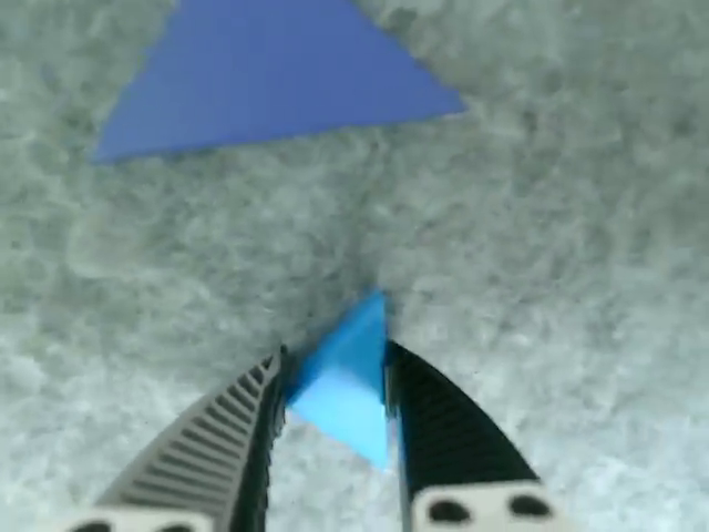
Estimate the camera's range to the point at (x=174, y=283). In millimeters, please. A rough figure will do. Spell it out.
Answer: One hundred four millimetres
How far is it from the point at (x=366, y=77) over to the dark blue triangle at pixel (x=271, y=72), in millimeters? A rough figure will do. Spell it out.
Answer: Seventeen millimetres
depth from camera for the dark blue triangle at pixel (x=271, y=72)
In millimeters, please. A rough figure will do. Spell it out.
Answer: Eighty-seven millimetres
